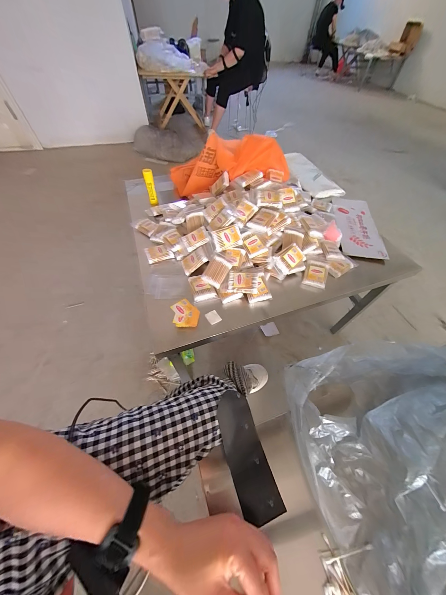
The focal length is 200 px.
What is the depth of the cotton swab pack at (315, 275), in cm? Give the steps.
Opposite edges: (319, 261), (312, 288)
True span ≈ 7.5 cm
Span in pixels = √((319 - 312)² + (288 - 261)²) = 28 px
Depth = focal length · true span / span in pixels = 200 · 7.5 / 28 = 53.6 cm
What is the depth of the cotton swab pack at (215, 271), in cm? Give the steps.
Opposite edges: (224, 258), (208, 284)
True span ≈ 7.8 cm
Span in pixels = √((224 - 208)² + (284 - 258)²) = 31 px
Depth = focal length · true span / span in pixels = 200 · 7.8 / 31 = 50.3 cm
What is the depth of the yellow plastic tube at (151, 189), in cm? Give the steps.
Opposite edges: (146, 168), (153, 206)
True span ≈ 13.4 cm
Span in pixels = √((153 - 146)² + (206 - 168)²) = 39 px
Depth = focal length · true span / span in pixels = 200 · 13.4 / 39 = 68.7 cm
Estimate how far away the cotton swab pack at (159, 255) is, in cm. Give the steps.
Opposite edges: (146, 257), (171, 250)
True span ≈ 7.7 cm
Span in pixels = √((171 - 146)² + (257 - 250)²) = 26 px
Depth = focal length · true span / span in pixels = 200 · 7.7 / 26 = 59.2 cm
